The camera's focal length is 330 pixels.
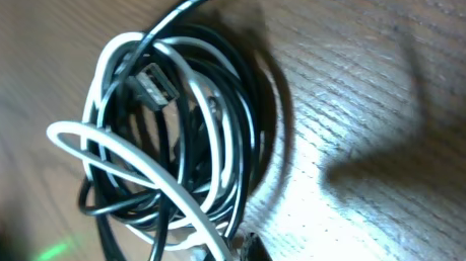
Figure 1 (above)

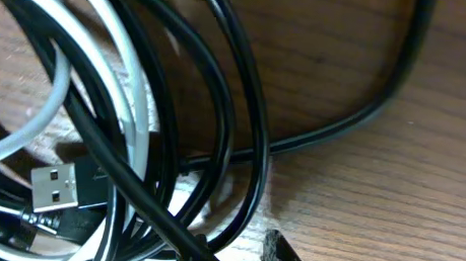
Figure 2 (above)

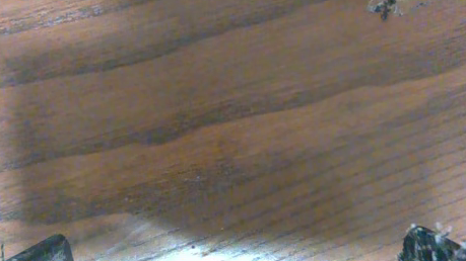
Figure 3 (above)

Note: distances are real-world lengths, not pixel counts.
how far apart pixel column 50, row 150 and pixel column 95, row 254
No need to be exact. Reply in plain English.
About 4 cm apart.
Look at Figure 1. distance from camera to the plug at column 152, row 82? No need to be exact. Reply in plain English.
12 cm or so.
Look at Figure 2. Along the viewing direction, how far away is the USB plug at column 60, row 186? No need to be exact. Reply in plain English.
Maybe 9 cm.
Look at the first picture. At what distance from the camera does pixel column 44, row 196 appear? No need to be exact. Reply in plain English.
Somewhere near 25 cm.
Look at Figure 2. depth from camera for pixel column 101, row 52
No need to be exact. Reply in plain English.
9 cm from the camera.
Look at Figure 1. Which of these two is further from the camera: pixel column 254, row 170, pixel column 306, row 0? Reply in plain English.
Probably pixel column 254, row 170.
